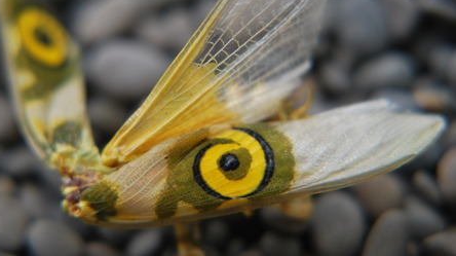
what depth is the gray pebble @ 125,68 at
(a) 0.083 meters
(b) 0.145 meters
a
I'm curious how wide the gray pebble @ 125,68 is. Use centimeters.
1.0 centimeters
